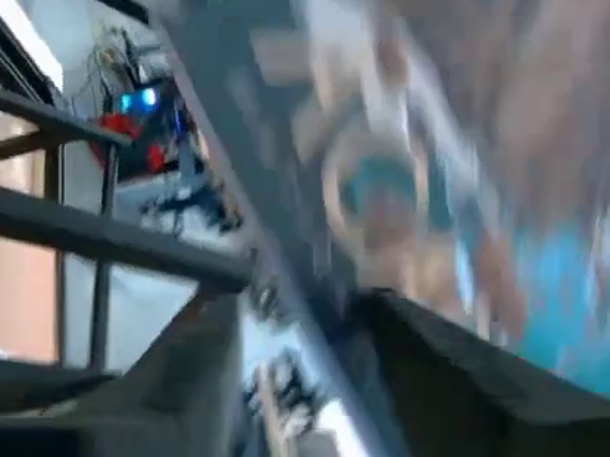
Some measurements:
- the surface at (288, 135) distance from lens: 11.6 cm
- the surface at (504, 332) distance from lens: 11.8 cm
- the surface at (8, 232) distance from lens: 18.4 cm
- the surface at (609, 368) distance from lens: 12.5 cm
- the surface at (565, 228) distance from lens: 12.8 cm
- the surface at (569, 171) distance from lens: 13.0 cm
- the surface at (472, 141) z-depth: 12.5 cm
